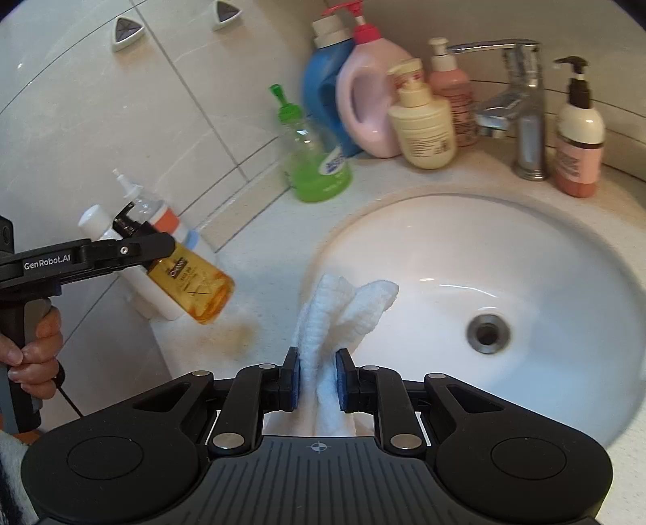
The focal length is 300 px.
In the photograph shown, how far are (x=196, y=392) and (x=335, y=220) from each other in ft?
1.001

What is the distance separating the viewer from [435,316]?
395 mm

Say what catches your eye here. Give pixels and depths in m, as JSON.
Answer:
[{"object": "white sink basin", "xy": [544, 275], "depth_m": 0.291}, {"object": "folded white cloth", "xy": [343, 311], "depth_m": 0.137}]

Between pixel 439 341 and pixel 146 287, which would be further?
pixel 439 341

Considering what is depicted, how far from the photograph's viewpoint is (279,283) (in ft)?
1.069

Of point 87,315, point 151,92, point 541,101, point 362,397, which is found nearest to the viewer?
point 362,397

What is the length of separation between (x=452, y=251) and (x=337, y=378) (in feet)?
1.041

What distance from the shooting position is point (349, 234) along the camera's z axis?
35.9cm

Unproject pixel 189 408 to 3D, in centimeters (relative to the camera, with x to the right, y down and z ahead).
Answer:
(-3.3, 3.2, 6.8)

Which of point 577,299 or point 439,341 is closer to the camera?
point 577,299

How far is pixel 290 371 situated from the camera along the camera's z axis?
10.5cm

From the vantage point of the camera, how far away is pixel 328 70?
350 mm

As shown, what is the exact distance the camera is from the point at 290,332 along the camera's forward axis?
27.7 centimetres

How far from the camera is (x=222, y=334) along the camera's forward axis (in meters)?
0.310

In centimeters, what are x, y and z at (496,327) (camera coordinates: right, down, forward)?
(23.7, 6.1, 35.4)

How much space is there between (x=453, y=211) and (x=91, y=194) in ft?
1.487

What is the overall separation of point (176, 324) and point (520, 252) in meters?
0.439

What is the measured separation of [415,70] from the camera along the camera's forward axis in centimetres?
27.0
